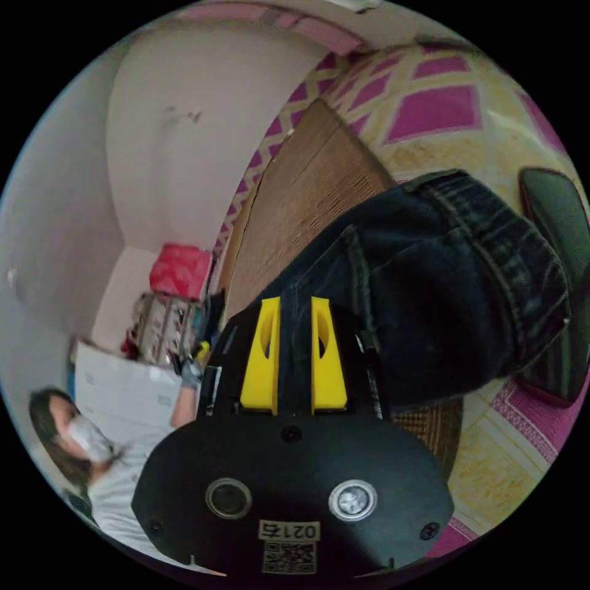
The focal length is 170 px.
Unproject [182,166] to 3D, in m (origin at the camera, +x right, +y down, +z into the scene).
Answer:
(-1.553, -1.782, 1.632)

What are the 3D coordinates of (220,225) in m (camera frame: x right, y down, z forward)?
(-1.338, -1.293, 2.730)

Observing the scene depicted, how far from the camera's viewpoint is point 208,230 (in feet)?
9.325

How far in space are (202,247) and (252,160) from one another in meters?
2.231

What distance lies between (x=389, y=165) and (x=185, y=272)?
12.358 feet

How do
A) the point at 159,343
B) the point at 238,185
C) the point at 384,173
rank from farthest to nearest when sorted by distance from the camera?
the point at 159,343 > the point at 238,185 > the point at 384,173

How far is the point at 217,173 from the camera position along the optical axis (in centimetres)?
183.3

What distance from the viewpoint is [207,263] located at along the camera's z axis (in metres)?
3.312

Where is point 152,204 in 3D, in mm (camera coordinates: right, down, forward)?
(-2465, -1604, 2093)

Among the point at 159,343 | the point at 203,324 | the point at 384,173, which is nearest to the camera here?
the point at 384,173

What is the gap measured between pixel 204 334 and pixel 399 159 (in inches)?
53.09

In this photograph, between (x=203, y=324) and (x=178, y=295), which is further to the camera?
(x=178, y=295)

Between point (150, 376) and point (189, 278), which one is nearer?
point (150, 376)

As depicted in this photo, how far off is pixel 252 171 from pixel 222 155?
44.5 cm

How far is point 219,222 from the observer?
266.7cm

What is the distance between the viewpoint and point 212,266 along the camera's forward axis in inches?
134.21

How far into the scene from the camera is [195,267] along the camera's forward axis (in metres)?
3.184

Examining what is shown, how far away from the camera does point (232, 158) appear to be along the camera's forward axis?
1.659 meters

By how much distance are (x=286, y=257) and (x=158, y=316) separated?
384.8cm

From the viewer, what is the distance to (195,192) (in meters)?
2.064

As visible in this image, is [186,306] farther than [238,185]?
Yes

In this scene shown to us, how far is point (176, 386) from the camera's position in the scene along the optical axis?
2329 mm

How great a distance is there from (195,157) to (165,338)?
3.261 meters
